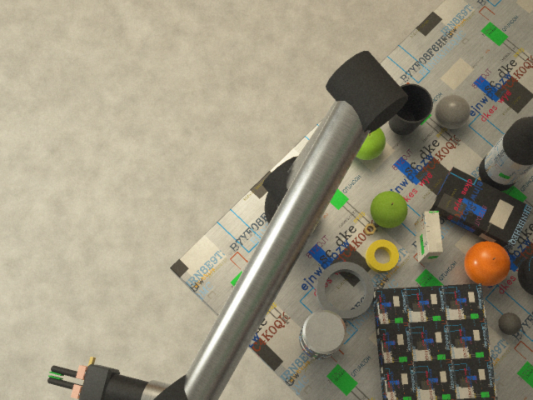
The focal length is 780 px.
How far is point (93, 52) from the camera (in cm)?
250.7
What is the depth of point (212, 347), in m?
1.17
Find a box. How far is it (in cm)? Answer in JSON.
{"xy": [480, 208], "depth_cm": 144.1}
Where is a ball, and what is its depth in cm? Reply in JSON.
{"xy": [452, 112], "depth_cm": 147.0}
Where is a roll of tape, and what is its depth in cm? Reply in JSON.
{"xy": [389, 249], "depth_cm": 143.6}
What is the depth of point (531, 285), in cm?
139.8
